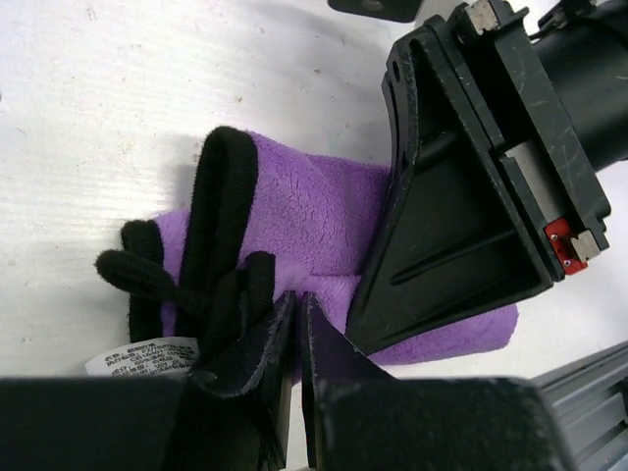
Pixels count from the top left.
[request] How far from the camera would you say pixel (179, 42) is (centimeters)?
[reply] approximately 15.9 centimeters
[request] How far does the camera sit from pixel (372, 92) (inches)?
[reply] approximately 8.5 inches
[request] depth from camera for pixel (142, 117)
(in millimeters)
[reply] approximately 147 millimeters
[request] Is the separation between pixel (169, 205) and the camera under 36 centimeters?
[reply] yes
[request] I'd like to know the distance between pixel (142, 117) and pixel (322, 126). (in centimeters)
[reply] approximately 8.5 centimeters
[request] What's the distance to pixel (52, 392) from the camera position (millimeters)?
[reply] approximately 33 millimeters
